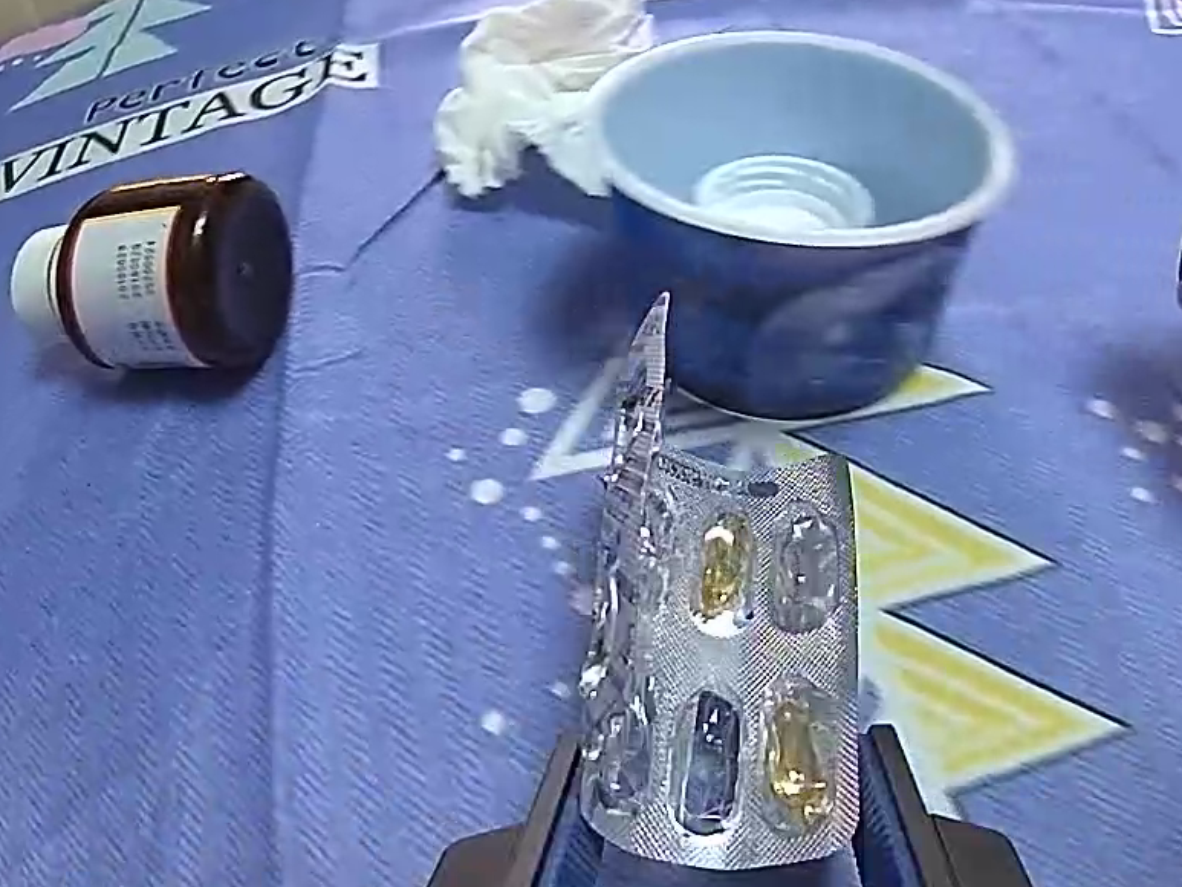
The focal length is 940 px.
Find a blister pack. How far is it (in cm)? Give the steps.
Position in the image: (722, 577)
Endpoints: (592, 582), (854, 582)
Apparent size = 854 − 592 = 262 px
True size ≈ 3.8 cm
Distance from the camera = focal length × true size / apparent size = 940 × 3.8 / 262 = 13.6 cm
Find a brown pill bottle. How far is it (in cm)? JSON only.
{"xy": [161, 274], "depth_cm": 16.3}
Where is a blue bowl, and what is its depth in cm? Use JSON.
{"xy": [798, 184], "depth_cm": 21.2}
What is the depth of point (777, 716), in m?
0.125
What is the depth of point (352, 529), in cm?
17.0
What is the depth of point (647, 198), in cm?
15.5
